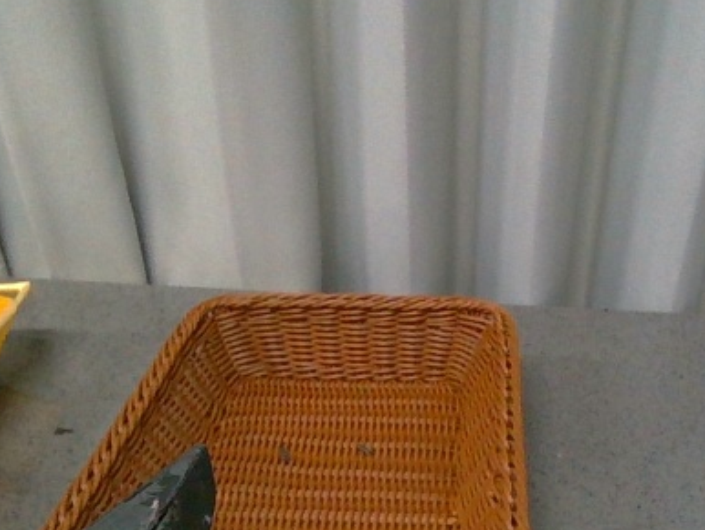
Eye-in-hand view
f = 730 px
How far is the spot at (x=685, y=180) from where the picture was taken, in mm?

600

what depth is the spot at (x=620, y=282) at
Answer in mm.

680

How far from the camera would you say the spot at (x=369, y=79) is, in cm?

62.0

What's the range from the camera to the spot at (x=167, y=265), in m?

0.759

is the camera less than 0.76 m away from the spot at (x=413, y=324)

yes

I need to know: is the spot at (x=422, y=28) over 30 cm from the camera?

yes

